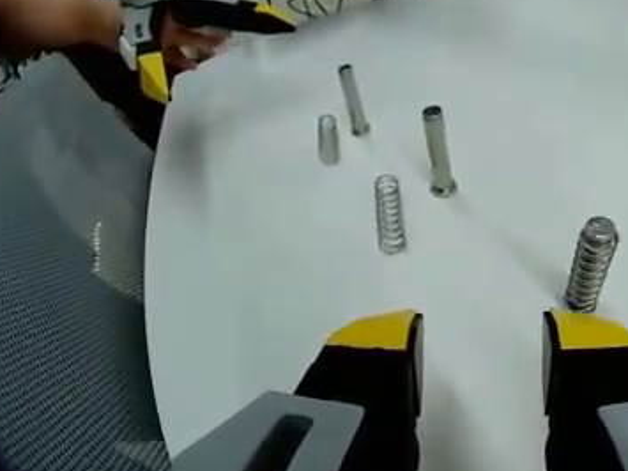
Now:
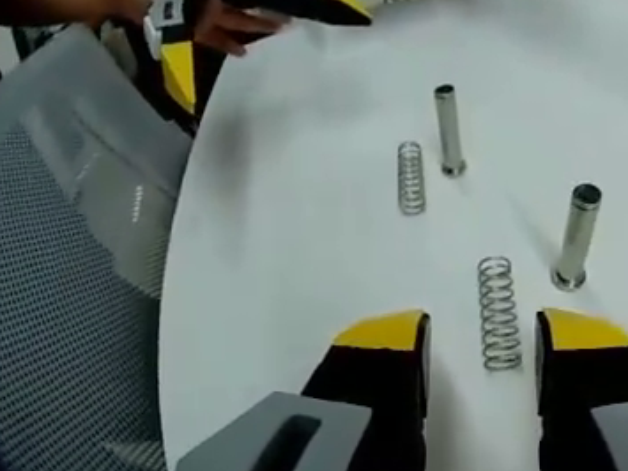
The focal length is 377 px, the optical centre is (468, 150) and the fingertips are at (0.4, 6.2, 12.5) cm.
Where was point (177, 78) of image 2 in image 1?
[155, 81]
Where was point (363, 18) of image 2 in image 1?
[291, 27]
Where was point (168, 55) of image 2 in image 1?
[145, 63]
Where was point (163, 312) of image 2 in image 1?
[147, 316]
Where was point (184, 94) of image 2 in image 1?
[162, 93]
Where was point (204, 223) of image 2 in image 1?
[177, 227]
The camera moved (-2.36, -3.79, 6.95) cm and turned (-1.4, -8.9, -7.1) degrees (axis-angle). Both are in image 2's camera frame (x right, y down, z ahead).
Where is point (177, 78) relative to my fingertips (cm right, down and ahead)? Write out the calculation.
Same point in image 1: (155, 81)
Lens distortion: too large to triangulate
Depth by eye ≈ 15.6 cm
Right of the camera ≈ -15.7 cm
Down from the camera ≈ -3.9 cm
Offset = (right, down, depth) − fingertips = (-15.7, -3.9, 15.6) − (0.4, 6.2, 12.5) = (-16.1, -10.1, 3.1) cm
Would the fingertips close on that exact spot? no
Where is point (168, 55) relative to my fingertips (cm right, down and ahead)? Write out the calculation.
Same point in image 1: (145, 63)
Lens distortion: too large to triangulate
Depth by eye ≈ 16.0 cm
Right of the camera ≈ -17.2 cm
Down from the camera ≈ -5.4 cm
Offset = (right, down, depth) − fingertips = (-17.2, -5.4, 16.0) − (0.4, 6.2, 12.5) = (-17.6, -11.6, 3.5) cm
Would the fingertips close on that exact spot? no
